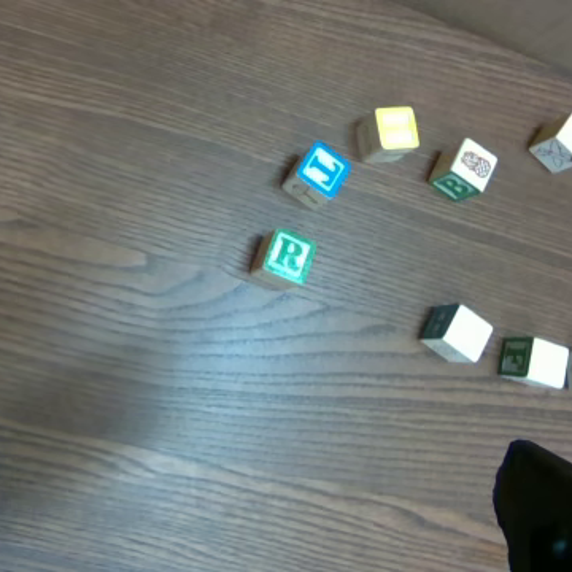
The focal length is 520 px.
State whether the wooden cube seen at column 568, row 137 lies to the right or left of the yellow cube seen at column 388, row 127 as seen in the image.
right
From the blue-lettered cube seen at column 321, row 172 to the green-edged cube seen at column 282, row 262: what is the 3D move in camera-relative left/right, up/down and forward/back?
2.8 cm left, 6.1 cm down, 1.3 cm back
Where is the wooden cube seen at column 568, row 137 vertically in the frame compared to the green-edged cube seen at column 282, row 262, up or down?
up
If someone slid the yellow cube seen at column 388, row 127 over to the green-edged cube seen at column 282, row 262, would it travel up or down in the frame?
down
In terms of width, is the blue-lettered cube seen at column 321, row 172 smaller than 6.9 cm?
yes
